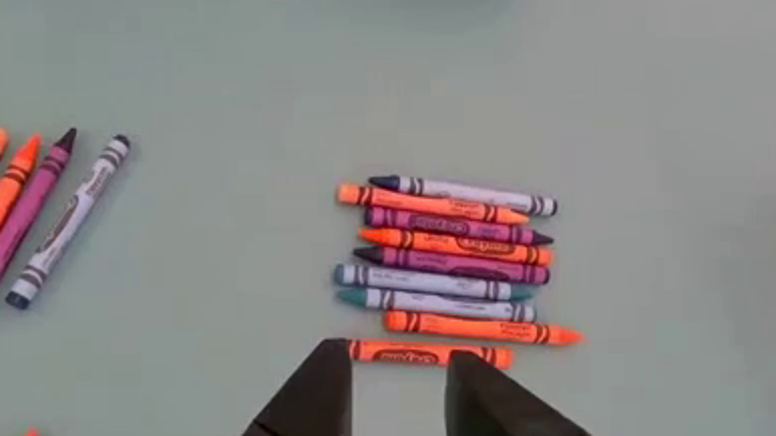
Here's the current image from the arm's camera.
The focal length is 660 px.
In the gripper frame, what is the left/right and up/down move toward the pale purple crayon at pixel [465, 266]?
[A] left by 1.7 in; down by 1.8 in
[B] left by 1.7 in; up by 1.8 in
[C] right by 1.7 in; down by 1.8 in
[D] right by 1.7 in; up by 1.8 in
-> [C]
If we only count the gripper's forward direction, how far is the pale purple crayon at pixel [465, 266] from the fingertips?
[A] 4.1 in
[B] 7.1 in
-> [B]
